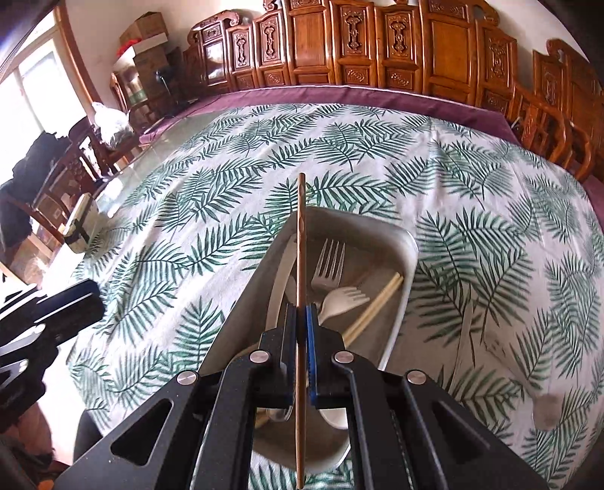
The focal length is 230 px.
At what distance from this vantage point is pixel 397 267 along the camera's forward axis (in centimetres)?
22.0

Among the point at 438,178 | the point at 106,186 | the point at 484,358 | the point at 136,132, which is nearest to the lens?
the point at 484,358

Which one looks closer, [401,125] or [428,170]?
[428,170]

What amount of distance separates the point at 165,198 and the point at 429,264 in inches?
17.33

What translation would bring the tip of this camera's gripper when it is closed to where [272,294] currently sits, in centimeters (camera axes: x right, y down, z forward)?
(-2.5, -0.2, 6.5)

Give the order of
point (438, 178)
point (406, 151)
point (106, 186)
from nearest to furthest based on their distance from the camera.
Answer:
point (438, 178)
point (406, 151)
point (106, 186)

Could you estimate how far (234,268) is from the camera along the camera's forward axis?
0.862ft

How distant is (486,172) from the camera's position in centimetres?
28.7

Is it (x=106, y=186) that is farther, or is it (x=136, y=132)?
(x=136, y=132)

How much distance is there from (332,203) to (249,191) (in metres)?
0.133

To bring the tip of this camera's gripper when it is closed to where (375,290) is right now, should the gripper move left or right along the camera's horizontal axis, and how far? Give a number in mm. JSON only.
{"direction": "right", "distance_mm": 72}

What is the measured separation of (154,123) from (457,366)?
5.998ft

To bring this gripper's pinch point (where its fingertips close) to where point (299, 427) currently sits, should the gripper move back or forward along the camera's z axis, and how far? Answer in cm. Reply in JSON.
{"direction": "back", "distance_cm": 3.3}

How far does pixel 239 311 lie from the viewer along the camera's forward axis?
7.04 inches

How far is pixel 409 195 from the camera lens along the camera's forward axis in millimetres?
282

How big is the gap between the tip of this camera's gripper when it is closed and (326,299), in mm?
71

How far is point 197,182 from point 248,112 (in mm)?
330

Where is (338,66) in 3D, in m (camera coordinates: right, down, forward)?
(0.191, -0.943, 0.875)

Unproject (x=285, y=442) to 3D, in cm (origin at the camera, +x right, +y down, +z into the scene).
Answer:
(-1.3, 16.1, 15.1)

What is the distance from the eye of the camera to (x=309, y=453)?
14.2 cm

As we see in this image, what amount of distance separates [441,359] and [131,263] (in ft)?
1.405

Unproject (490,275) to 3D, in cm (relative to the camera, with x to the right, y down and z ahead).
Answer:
(21.5, 2.4, 19.7)

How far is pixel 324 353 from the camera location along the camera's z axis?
85 mm

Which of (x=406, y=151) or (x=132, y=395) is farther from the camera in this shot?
(x=406, y=151)

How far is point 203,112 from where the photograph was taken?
3.441ft

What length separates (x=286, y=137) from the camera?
42.0 cm

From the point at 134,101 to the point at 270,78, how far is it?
3.591ft
